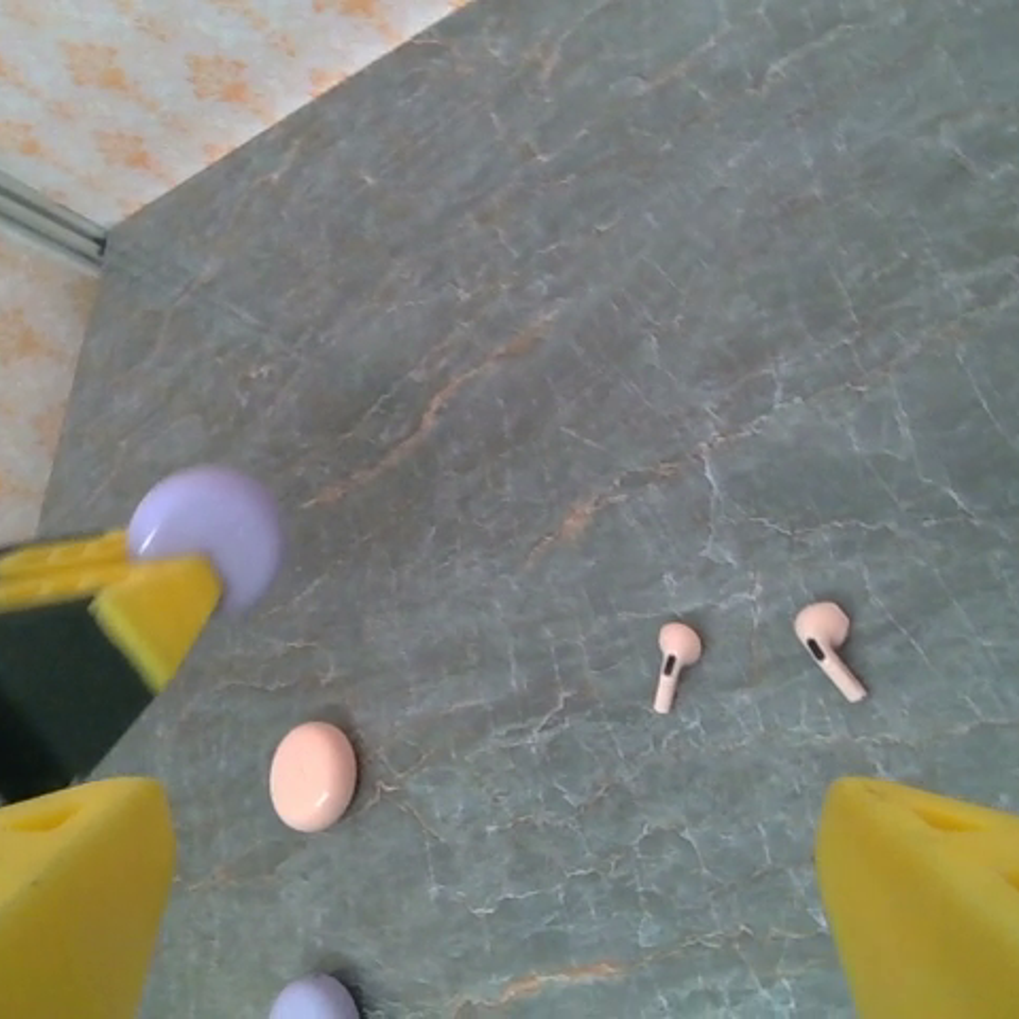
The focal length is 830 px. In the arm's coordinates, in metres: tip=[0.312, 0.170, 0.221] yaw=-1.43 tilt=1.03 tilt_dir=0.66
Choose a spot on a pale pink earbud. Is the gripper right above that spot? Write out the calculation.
Pale pink earbud: at (824, 625)
Spot straight below the gripper: (938, 828)
Offset right in the picture ≈ -0.020 m
Offset up in the picture ≈ 0.060 m
Picture right, in the arm's axes = (cos(yaw), sin(yaw)) = (cos(-1.43), sin(-1.43)) = (0.140, -0.990)
Picture up, in the arm's axes = (-sin(yaw), cos(yaw)) = (0.990, 0.140)
Move = offset right · picture right + offset up · picture up = -0.020 · (0.140, -0.990) + 0.060 · (0.990, 0.140) = (0.057, 0.028) m
Target = tip + move = (0.312, 0.170) + (0.057, 0.028) = (0.369, 0.198) m
Length of the move = √(0.057² + 0.028²) = 0.064 m
Lined up (within 0.02 m)? 0.064 ≥ 0.02, so no
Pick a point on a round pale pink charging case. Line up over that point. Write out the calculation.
Round pale pink charging case: at (315, 769)
Spot straight below the gripper: (938, 828)
Offset right in the picture ≈ -0.252 m
Offset up in the picture ≈ 0.028 m
Picture right, in the arm's axes = (cos(yaw), sin(yaw)) = (cos(-1.43), sin(-1.43)) = (0.140, -0.990)
Picture up, in the arm's axes = (-sin(yaw), cos(yaw)) = (0.990, 0.140)
Move = offset right · picture right + offset up · picture up = -0.252 · (0.140, -0.990) + 0.028 · (0.990, 0.140) = (-0.008, 0.253) m
Target = tip + move = (0.312, 0.170) + (-0.008, 0.253) = (0.304, 0.423) m
Length of the move = √((-0.008)² + 0.253²) = 0.253 m
Lined up to begin with (within 0.02 m)? 0.253 ≥ 0.02, so no
